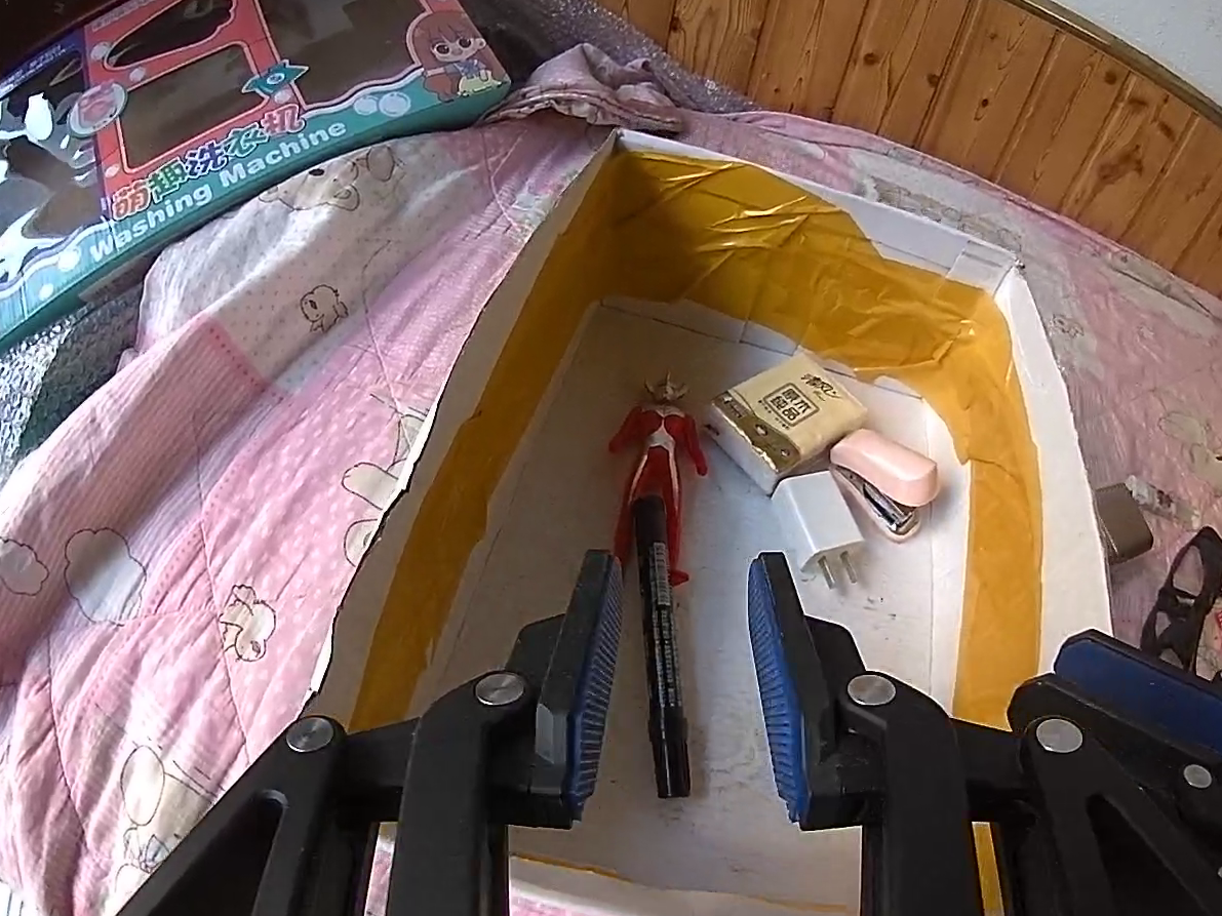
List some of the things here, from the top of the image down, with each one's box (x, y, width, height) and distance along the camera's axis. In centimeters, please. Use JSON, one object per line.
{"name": "yellow tissue pack", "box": [705, 352, 162, 141], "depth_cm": 32.0}
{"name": "red toy figure", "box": [609, 375, 99, 210], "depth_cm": 31.6}
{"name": "pink stapler", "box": [830, 430, 109, 111], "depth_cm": 29.8}
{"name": "white power adapter", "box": [772, 472, 91, 117], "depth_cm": 28.7}
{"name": "black marker pen", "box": [631, 495, 60, 304], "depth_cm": 23.0}

